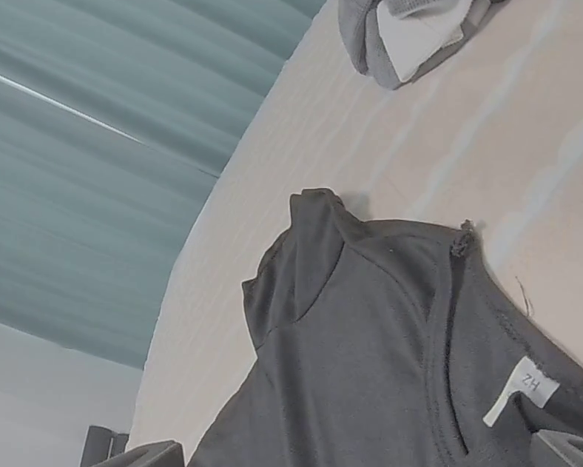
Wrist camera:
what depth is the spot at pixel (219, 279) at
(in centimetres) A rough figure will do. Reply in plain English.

The depth of the spot at pixel (219, 279) is 68cm.

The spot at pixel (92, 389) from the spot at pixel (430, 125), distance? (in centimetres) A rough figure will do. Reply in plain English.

The segment joining the spot at pixel (92, 389) and the spot at pixel (430, 125) has a length of 277cm.

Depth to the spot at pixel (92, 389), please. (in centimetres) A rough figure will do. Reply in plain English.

The z-distance from the camera to the spot at pixel (92, 389) is 235cm.

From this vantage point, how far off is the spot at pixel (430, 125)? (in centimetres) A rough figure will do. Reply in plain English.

The spot at pixel (430, 125) is at a depth of 26cm.

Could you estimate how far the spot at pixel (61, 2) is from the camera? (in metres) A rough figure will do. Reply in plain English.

The z-distance from the camera to the spot at pixel (61, 2) is 1.26m.

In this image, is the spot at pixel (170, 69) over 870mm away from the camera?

yes

